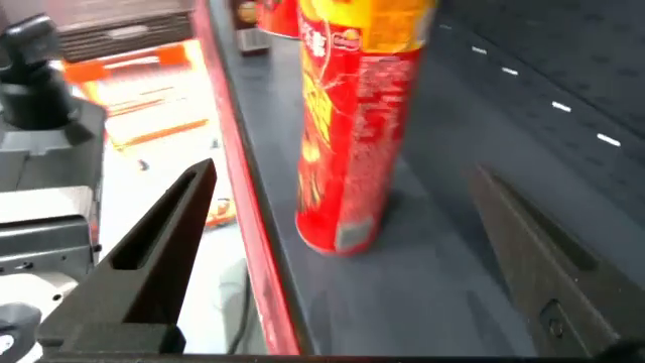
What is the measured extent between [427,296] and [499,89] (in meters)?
0.274

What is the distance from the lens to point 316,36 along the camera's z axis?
0.153 metres

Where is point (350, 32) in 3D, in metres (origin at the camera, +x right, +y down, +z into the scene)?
(0.013, -0.065, 0.144)

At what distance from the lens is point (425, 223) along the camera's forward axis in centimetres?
28.8

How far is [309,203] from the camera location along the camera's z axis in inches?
9.15

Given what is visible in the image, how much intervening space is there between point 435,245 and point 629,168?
178 millimetres

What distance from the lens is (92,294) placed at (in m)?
0.068

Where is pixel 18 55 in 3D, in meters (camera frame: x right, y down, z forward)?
(-0.358, -0.148, 0.387)

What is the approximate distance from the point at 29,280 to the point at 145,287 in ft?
1.237

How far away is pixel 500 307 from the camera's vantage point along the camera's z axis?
24.0 centimetres

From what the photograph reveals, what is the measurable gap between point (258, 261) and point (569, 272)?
0.224 m

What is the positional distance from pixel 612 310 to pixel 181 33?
80.4 cm

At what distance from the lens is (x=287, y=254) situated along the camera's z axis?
0.261 meters

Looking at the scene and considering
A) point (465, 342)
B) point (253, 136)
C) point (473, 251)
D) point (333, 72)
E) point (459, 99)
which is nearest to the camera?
point (333, 72)

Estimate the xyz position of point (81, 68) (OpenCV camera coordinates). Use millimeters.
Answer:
(-497, -234, 676)

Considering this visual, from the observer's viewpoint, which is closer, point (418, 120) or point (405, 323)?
point (405, 323)

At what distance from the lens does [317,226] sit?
9.46 inches

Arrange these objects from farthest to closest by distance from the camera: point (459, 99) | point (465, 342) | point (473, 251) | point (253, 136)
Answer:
1. point (459, 99)
2. point (253, 136)
3. point (473, 251)
4. point (465, 342)

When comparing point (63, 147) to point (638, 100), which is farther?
point (63, 147)

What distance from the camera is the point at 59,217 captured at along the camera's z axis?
0.379 metres

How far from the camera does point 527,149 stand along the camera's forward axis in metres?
0.348

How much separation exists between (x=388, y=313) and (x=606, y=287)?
0.587 ft

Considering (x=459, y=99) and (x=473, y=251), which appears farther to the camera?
(x=459, y=99)
